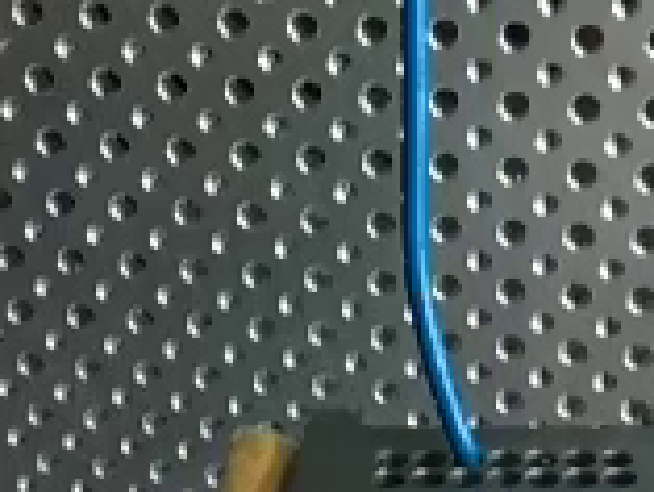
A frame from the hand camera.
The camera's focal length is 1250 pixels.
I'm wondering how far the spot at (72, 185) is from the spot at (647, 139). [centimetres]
approx 17.5 cm

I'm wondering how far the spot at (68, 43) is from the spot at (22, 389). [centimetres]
approx 12.4 cm

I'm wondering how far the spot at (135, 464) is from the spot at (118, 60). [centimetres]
approx 14.4 cm

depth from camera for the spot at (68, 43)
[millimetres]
Looks like 380 mm.

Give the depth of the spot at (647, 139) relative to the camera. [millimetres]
Roughly 346 mm.

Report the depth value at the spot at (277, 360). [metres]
0.408 m from the camera.

